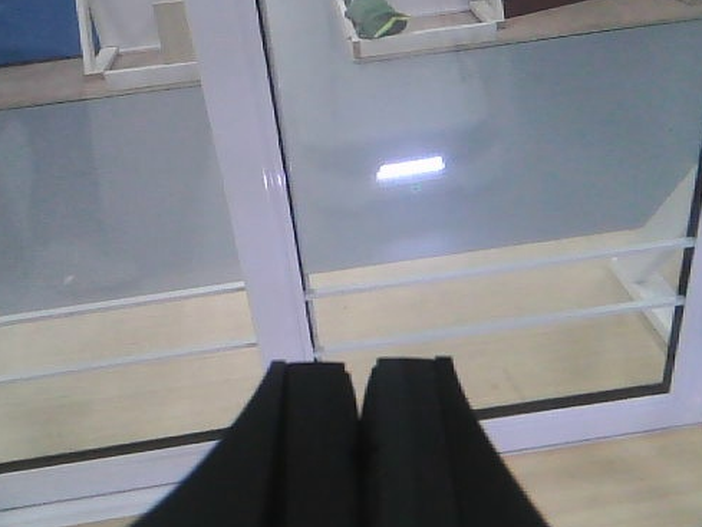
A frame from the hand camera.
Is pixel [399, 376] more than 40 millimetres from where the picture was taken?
yes
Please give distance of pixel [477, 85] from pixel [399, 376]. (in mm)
They're about 829 millimetres apart.
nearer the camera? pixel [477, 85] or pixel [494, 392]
The nearer one is pixel [477, 85].
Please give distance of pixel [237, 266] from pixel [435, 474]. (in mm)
Estimated: 940 millimetres.
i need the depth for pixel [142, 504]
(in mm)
The camera is 1144 millimetres from pixel [142, 504].
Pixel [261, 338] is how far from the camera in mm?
Close to 1044 millimetres.
